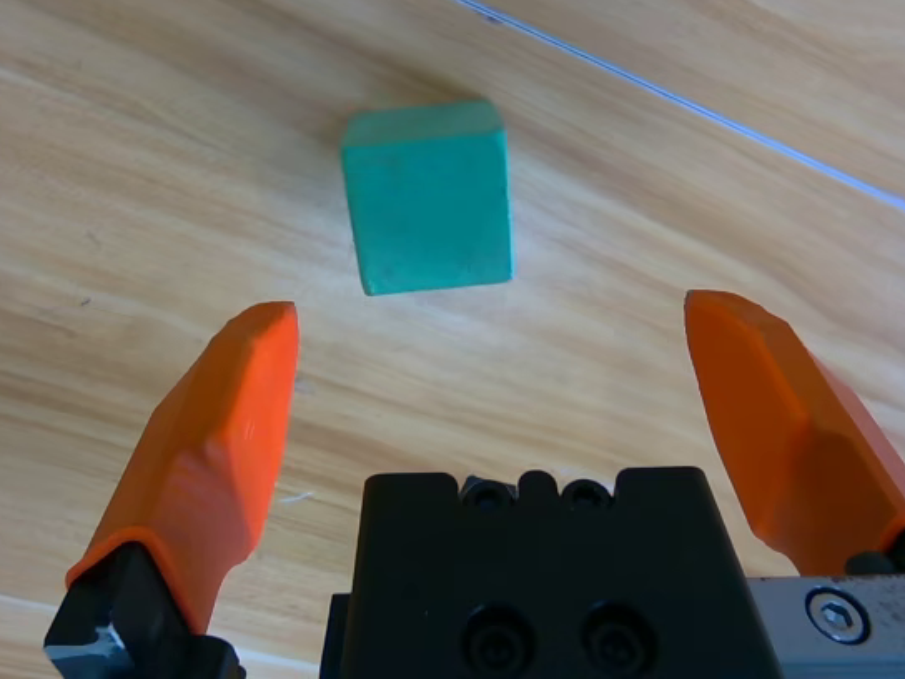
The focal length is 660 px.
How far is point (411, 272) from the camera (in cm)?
16.9
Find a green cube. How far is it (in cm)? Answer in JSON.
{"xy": [426, 170], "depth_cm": 15.7}
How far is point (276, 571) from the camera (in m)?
0.271
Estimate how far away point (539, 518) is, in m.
0.075
